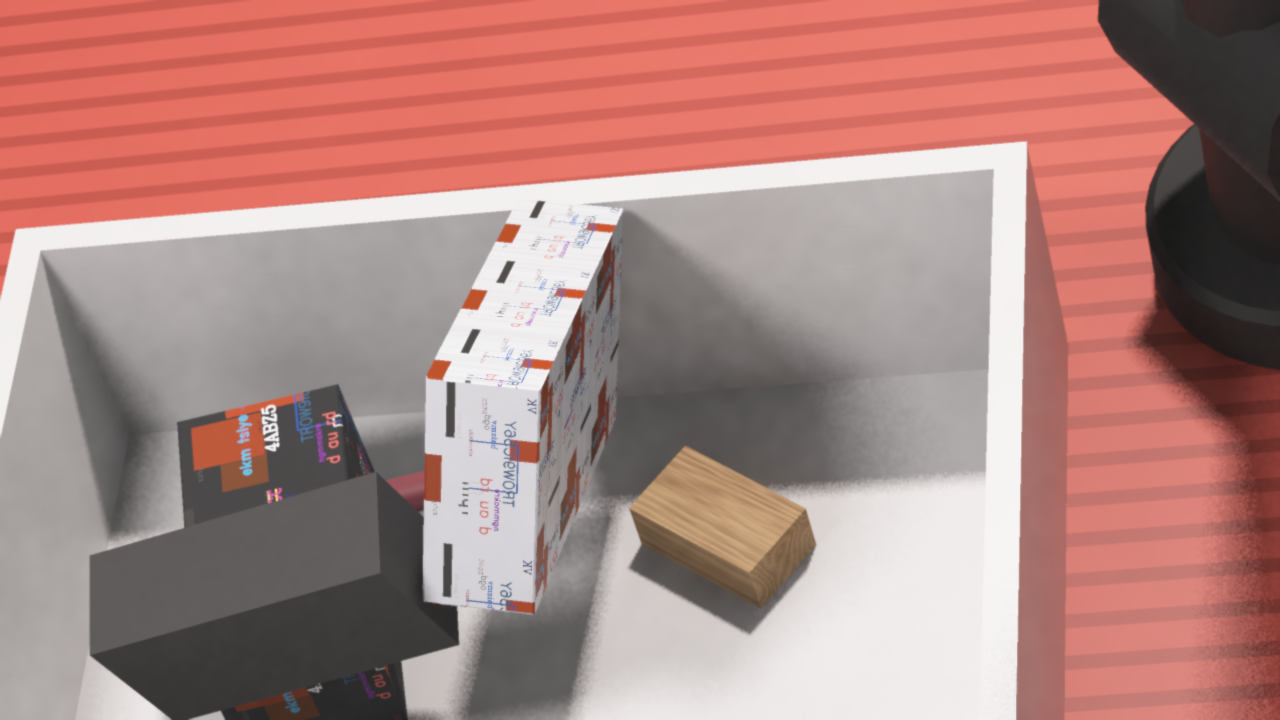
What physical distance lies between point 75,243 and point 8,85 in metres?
0.26

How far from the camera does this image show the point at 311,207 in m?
1.63

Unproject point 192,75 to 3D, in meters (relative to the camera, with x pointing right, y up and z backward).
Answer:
(-0.199, 0.126, -1.865)

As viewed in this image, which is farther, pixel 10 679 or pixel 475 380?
pixel 10 679

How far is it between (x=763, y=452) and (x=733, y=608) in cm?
7.6

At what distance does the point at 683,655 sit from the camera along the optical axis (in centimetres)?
160.1

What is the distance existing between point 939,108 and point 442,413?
37.8 centimetres

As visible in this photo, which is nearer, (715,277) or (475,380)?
(475,380)

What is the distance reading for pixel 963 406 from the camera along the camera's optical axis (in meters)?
1.65

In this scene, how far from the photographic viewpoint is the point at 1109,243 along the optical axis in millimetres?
1691

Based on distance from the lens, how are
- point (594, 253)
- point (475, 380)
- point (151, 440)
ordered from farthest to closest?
1. point (151, 440)
2. point (594, 253)
3. point (475, 380)

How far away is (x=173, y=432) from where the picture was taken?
172.8cm

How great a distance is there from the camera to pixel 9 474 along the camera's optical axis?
1.59 metres

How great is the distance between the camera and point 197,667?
4.964ft

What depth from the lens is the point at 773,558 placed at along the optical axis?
1.60 metres

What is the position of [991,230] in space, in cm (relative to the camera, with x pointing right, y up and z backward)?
(13.3, 4.9, -159.5)

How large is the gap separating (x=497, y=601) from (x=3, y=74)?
20.31 inches
